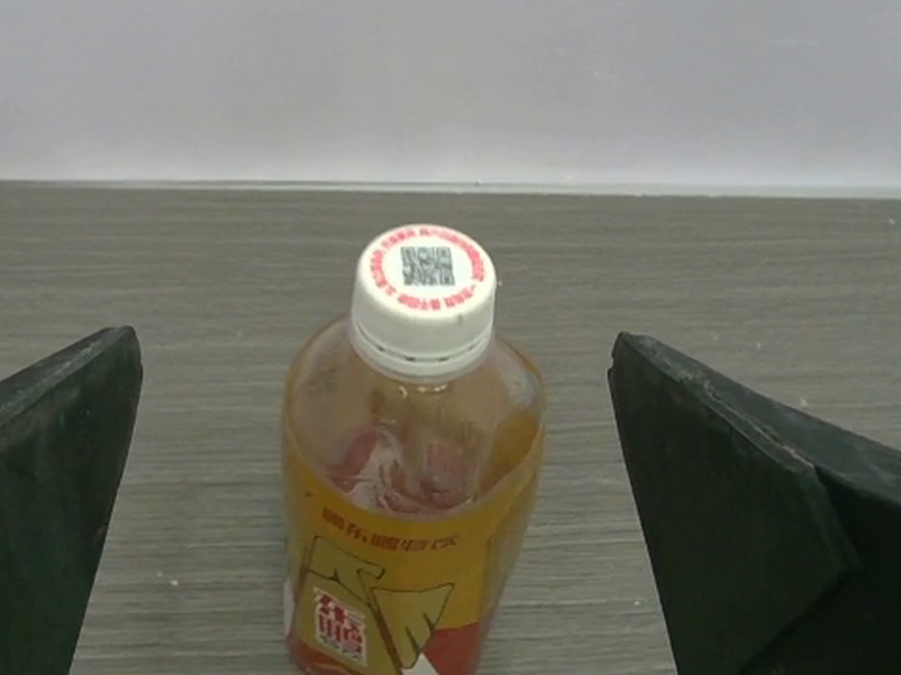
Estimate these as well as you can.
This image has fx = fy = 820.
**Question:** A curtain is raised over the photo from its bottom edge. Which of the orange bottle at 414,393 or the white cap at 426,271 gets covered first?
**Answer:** the orange bottle

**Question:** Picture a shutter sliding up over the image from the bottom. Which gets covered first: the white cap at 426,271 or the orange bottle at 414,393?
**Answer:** the orange bottle

